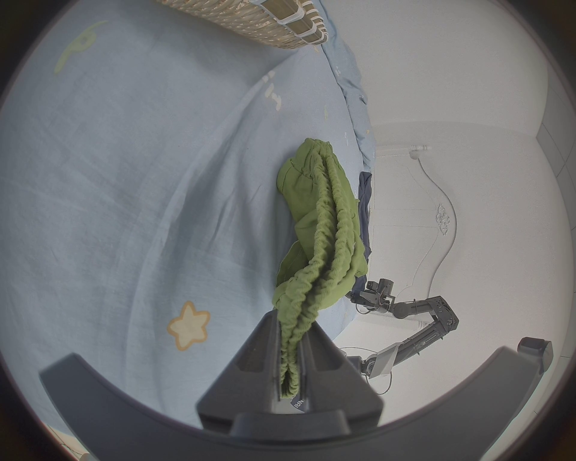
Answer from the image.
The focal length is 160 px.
Camera distance of the spot at pixel (225, 292)? No need to be exact. About 0.12 m
Quick sanity check: the spot at pixel (183, 323) more than 0.04 m out from the camera? Yes
How much distance separates the camera from the spot at pixel (184, 192)? No need to be exact. About 0.09 m
What distance separates the spot at pixel (421, 280) from the spot at pixel (225, 292)? No need to be exact. About 1.12 m
From the viewpoint of this shot, is the spot at pixel (421, 280) under 0.34 m away? No
is the spot at pixel (151, 161) further away than 0.13 m from cam No
If I'm looking through this camera, how far away is the spot at pixel (410, 169)? No need to be exact. About 1.02 m
Tell me the distance from the camera to the spot at pixel (207, 324). No need to be exact. About 0.10 m
